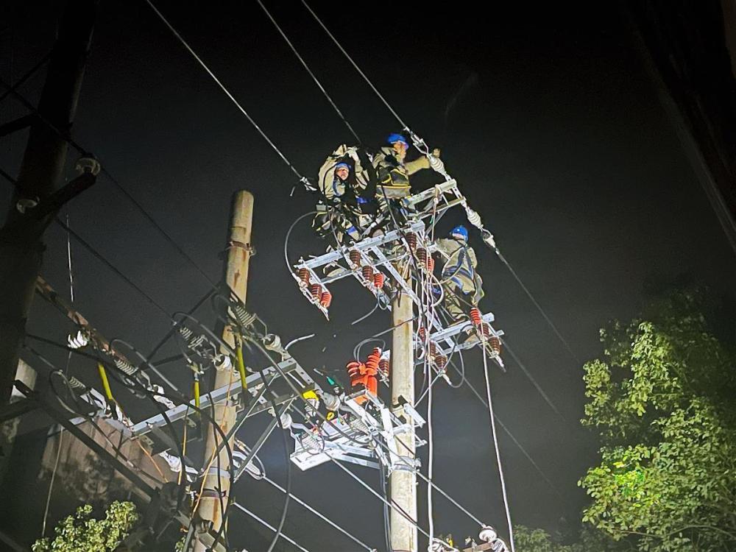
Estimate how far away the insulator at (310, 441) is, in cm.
828.9
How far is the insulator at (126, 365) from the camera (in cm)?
733.4
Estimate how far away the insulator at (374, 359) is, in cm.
864.8
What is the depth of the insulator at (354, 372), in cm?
860.9
